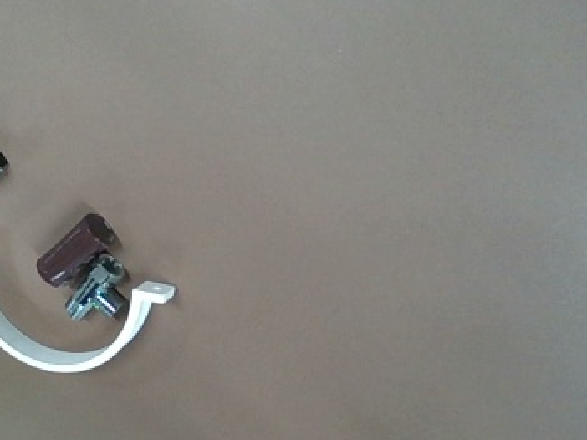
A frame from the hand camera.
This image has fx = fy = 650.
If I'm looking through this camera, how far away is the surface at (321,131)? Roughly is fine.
Approx. 0.46 m.
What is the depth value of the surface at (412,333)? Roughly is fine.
Approx. 0.48 m.
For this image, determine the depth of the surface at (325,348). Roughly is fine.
Approx. 0.49 m.
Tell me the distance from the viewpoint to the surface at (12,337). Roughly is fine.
Approx. 0.52 m.
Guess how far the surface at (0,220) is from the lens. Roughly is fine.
Approx. 0.51 m.
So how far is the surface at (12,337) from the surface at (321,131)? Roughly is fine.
Approx. 0.31 m.
